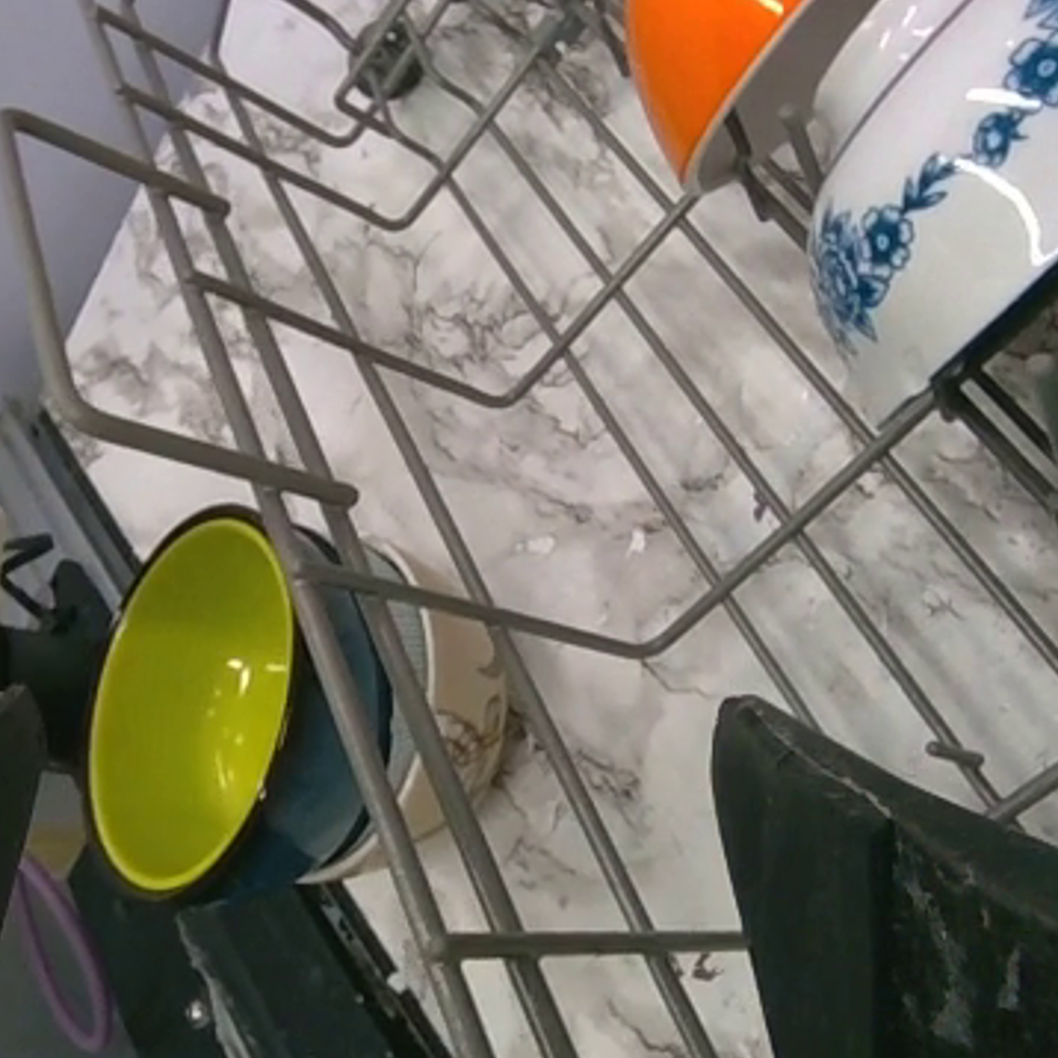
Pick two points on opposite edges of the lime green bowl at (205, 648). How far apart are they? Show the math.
True span: about 11.7 cm
Edge pixels: (144, 895), (239, 513)
Span in pixels = sqrt((239 - 144)^2 + (895 - 513)^2) = 394 px
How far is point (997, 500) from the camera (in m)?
0.30
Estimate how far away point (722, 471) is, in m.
0.36
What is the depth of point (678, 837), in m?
0.35
